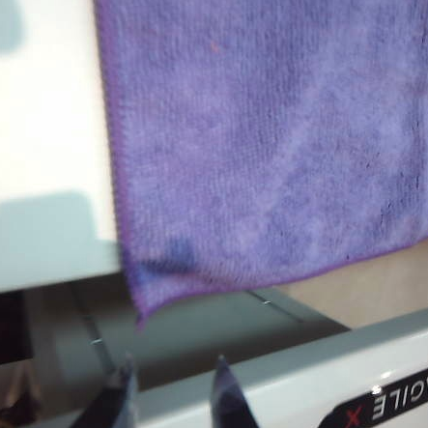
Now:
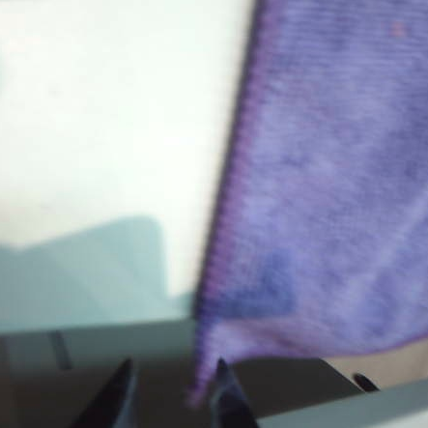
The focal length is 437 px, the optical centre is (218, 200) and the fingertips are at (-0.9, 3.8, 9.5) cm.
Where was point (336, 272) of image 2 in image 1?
[224, 220]
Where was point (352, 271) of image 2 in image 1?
[238, 217]
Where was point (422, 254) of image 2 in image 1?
[309, 197]
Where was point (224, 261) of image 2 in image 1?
[128, 224]
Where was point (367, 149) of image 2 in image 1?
[221, 129]
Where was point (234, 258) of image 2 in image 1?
[135, 221]
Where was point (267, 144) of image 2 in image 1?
[137, 142]
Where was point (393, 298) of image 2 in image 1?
[292, 234]
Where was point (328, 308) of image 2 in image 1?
[226, 247]
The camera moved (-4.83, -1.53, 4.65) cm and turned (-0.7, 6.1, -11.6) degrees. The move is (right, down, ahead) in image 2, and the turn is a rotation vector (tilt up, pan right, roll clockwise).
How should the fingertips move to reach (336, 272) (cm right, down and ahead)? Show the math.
In image 1: (224, 220)
Lens distortion: small
With the camera's turn undone = (224, 220) rotated by (0.7, -6.1, 11.6) degrees = (174, 211)
Shift in x = 174 - 336 = -162 px
Pixels from centre = 174 - 218 = -44 px
Depth = (focal length * move right - pixels from centre * move ahead) / shift = (437 * (-4.83) - (-44) * 4.65) / (-162) = (-2110.71 - (-204.6)) / (-162) = -1906.11 / (-162) = 11.8 cm
Right of the camera = (x - centre x) * depth / focal length = (336 - 218) * 11.8 / 437 = 3.2 cm
Down from the camera = (y - centre y) * depth / focal length = (272 - 200) * 11.8 / 437 = 1.9 cm
Offset = (right, down, depth) - fingertips = (3.2, 1.9, 11.8) - (-0.9, 3.8, 9.5) = (4.1, -1.9, 2.3) cm
If I closed now, would that point be between the fingertips? no
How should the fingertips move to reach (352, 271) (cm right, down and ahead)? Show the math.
In image 1: (238, 217)
Lens distortion: small
With the camera's turn undone = (238, 217) rotated by (0.7, -6.1, 11.6) degrees = (188, 211)
Shift in x = 188 - 352 = -164 px
Pixels from centre = 188 - 218 = -30 px
Depth = (focal length * move right - pixels from centre * move ahead) / shift = (437 * (-4.83) - (-30) * 4.65) / (-164) = (-2110.71 - (-139.5)) / (-164) = -1971.21 / (-164) = 12.0 cm
Right of the camera = (x - centre x) * depth / focal length = (352 - 218) * 12.0 / 437 = 3.7 cm
Down from the camera = (y - centre y) * depth / focal length = (271 - 200) * 12.0 / 437 = 1.9 cm
Offset = (right, down, depth) - fingertips = (3.7, 1.9, 12.0) - (-0.9, 3.8, 9.5) = (4.6, -1.9, 2.5) cm
If I closed now, would that point be between the fingertips? no
